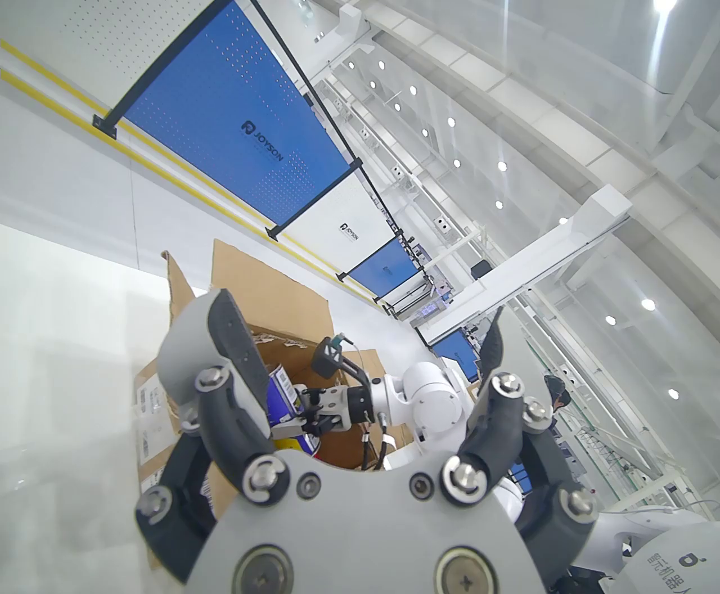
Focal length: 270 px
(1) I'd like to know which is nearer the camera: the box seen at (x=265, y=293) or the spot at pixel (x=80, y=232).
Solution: The box seen at (x=265, y=293).
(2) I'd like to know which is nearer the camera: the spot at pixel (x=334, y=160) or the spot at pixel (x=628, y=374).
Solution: The spot at pixel (x=334, y=160).
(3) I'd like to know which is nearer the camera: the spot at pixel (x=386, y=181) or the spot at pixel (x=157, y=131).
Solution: The spot at pixel (x=157, y=131).
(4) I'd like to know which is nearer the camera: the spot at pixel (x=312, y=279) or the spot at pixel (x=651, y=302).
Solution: The spot at pixel (x=312, y=279).
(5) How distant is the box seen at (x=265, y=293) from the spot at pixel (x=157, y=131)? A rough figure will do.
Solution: 2.0 meters.
